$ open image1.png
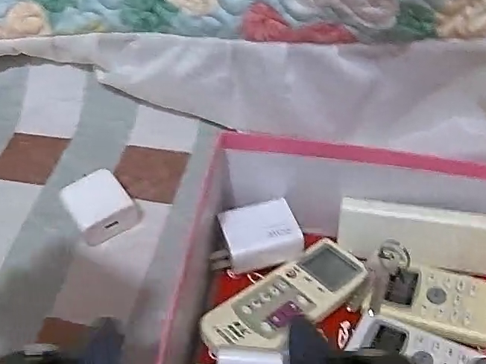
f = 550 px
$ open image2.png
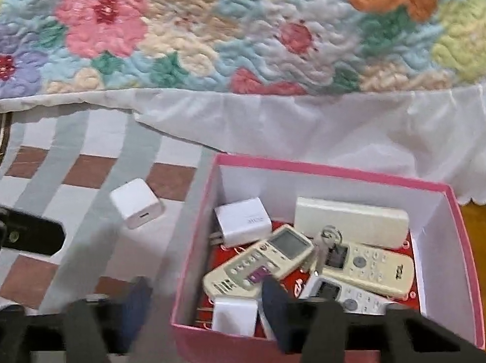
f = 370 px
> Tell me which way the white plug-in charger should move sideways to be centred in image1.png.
right
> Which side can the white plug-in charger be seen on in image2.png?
left
